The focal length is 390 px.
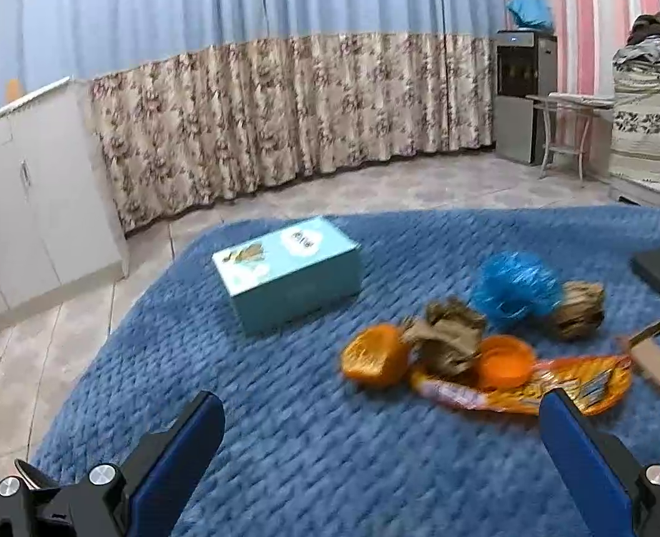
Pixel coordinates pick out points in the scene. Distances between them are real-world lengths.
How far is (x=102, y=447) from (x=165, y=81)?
214.0cm

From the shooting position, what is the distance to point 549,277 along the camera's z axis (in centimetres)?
23.5

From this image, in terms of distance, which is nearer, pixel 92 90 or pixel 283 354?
pixel 283 354

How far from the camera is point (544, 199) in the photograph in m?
1.849

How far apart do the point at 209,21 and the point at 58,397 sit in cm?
192.7

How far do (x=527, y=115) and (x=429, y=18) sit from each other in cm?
99.0

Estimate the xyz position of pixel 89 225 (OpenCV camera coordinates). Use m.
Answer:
(-1.038, -0.193, 1.419)

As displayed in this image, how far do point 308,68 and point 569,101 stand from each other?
161.0 centimetres

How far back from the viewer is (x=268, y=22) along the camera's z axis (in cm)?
190.3

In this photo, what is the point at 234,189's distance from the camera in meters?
2.248

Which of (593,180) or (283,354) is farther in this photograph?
(593,180)

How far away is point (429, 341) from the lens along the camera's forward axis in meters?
0.221

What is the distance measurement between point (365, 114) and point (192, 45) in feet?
4.006

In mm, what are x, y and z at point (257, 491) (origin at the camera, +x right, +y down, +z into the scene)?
(-42, 117, 179)

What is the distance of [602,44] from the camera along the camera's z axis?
178.7 centimetres

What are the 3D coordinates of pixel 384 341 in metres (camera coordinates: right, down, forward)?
(0.033, 0.044, 0.231)

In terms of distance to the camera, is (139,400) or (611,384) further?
(139,400)

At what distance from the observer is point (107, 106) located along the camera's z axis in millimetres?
1726

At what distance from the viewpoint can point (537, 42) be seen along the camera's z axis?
2.056 m

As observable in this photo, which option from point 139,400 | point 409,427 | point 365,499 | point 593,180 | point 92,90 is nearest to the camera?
point 365,499

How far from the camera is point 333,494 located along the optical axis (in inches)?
6.86

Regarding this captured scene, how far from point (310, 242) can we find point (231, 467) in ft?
0.620

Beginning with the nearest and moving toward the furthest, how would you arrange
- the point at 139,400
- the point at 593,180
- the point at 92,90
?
the point at 139,400, the point at 92,90, the point at 593,180
